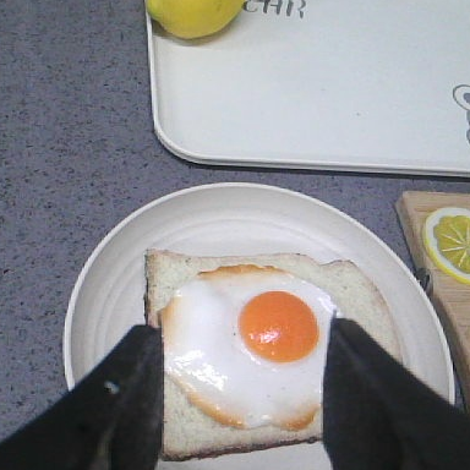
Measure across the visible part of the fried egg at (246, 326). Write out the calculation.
True span ~ 8.7 cm
Edges: (229, 425), (257, 265)
Span in the image = sqrt((257 - 229)**2 + (425 - 265)**2) = 162 px
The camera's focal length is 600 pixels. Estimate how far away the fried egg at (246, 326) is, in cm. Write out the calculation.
Depth = focal length * true span / span in the image = 600 * 8.7 / 162 = 32.2 cm
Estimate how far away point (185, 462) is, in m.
0.282
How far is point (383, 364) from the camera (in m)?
0.098
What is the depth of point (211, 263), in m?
0.330
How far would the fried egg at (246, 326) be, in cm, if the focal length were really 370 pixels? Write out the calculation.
Depth = focal length * true span / span in the image = 370 * 8.7 / 162 = 19.9 cm
